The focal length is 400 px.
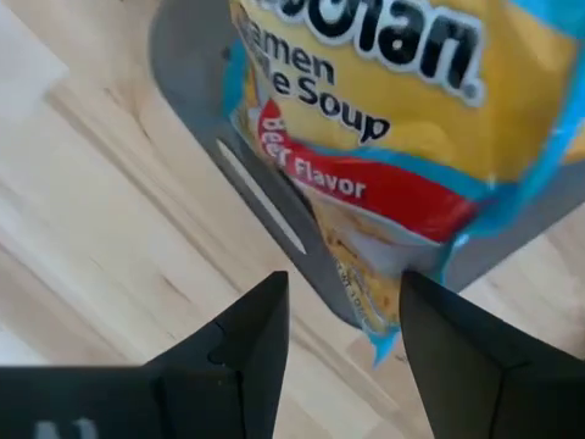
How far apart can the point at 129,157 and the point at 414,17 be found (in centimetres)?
18.1

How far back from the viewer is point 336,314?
0.225 meters

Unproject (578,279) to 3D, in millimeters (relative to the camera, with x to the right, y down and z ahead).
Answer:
(170, 36, 222)

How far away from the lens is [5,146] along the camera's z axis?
0.215m

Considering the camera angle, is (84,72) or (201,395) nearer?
(201,395)

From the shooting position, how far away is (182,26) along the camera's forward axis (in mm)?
203

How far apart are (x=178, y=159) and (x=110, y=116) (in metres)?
0.042

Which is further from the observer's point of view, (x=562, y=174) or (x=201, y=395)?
(x=562, y=174)

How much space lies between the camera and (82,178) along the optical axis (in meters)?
0.217

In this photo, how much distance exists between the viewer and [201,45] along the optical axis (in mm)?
204

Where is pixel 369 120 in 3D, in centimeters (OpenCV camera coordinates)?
(1.7, -2.1, 8.3)

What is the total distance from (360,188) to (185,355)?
0.173 feet

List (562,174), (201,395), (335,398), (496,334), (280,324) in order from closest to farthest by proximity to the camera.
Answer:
1. (201,395)
2. (496,334)
3. (280,324)
4. (562,174)
5. (335,398)

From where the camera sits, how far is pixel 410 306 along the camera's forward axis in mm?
92

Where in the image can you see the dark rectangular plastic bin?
[278, 209]

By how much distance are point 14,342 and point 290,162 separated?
0.226 m

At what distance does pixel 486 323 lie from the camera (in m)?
0.072

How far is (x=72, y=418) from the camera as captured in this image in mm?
36
